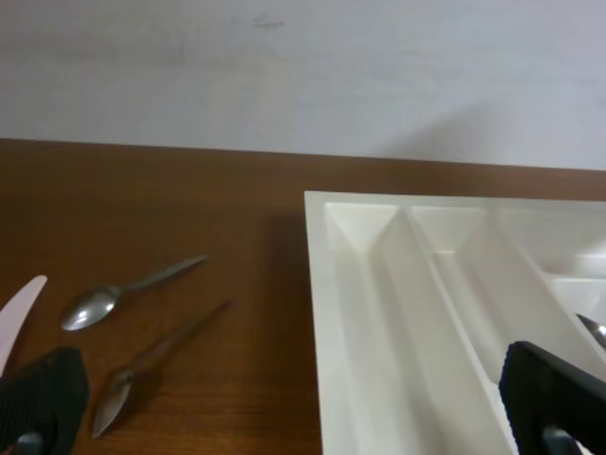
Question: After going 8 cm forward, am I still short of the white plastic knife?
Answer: Yes.

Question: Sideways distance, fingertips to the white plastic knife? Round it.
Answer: Left 21 cm.

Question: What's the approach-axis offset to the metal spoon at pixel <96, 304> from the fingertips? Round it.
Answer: Around 19 cm.

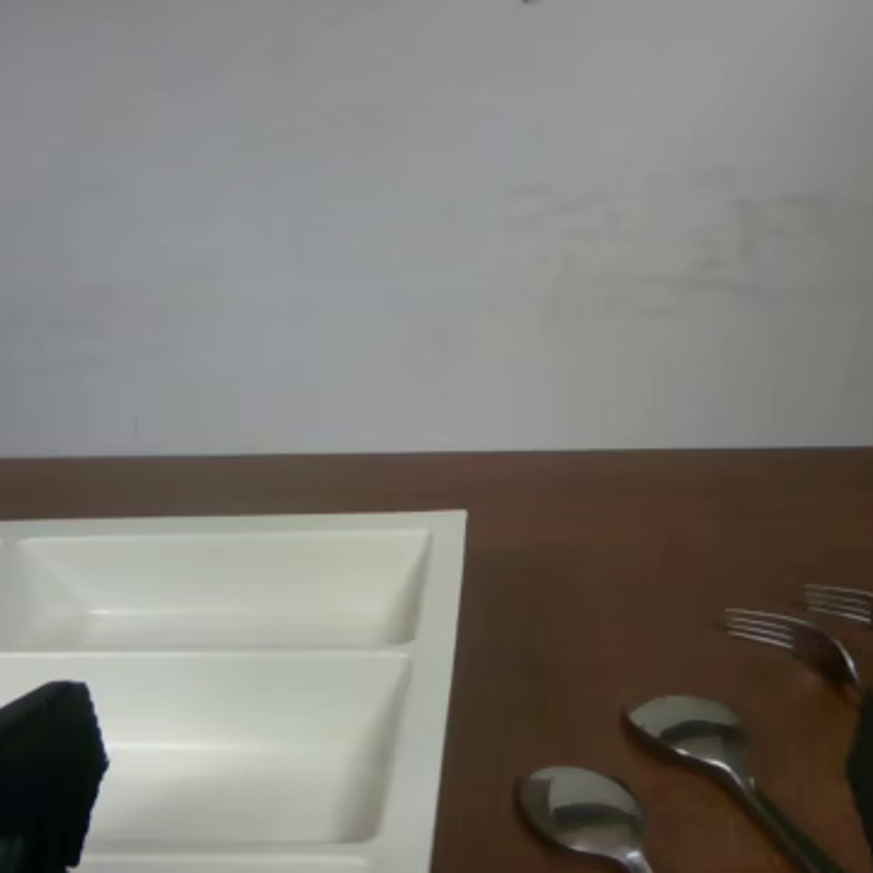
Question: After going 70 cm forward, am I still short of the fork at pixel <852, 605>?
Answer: No.

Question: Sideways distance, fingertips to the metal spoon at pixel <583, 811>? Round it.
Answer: Right 5 cm.

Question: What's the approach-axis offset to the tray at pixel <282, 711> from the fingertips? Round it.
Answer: Around 19 cm.

